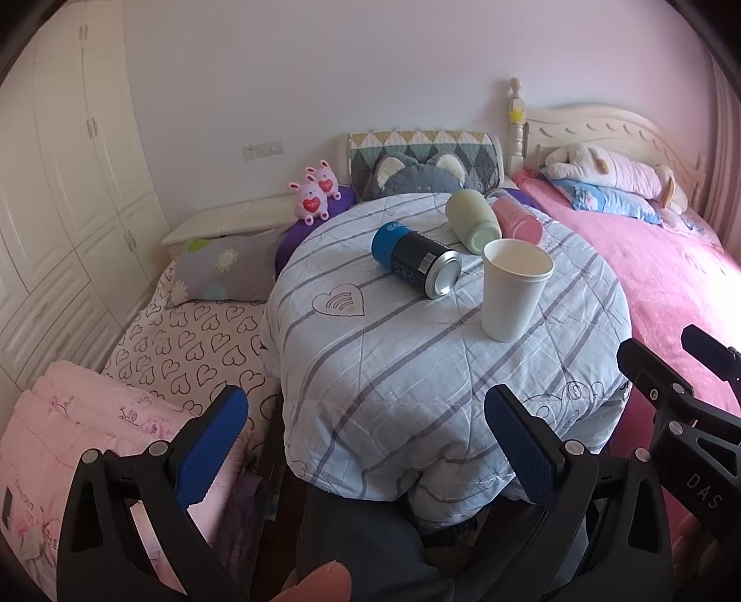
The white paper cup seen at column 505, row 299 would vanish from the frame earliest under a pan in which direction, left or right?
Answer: Left
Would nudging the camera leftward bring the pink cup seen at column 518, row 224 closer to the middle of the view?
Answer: No
